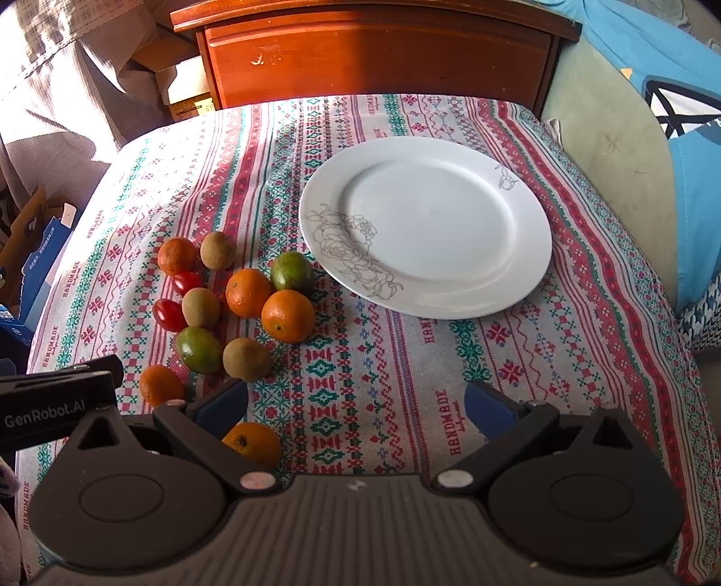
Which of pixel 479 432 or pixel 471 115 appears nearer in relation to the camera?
pixel 479 432

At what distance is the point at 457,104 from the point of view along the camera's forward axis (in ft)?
1.17

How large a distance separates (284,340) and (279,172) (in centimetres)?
17.5

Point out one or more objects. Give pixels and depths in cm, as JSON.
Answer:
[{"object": "white plate", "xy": [425, 225], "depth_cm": 25.5}, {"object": "patterned tablecloth", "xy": [361, 374], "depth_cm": 19.8}, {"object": "wooden cabinet", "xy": [373, 54], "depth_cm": 31.8}]

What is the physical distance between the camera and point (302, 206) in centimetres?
25.2

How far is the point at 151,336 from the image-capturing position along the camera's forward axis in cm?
21.2

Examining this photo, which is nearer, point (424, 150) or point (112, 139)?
point (424, 150)

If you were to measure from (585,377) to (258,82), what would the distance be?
0.46m

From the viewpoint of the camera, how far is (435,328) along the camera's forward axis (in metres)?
0.21

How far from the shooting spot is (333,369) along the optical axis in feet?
0.65

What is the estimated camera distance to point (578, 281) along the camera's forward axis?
0.759 feet

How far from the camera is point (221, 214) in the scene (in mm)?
269

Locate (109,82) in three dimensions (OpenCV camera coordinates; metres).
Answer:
(-0.394, -0.353, 0.334)

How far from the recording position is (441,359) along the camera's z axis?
0.20m

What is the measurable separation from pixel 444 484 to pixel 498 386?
15.3cm

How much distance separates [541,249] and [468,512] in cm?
23.4

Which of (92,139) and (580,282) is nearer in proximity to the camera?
(580,282)

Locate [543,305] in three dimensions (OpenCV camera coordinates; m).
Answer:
(0.138, 0.002, 0.220)
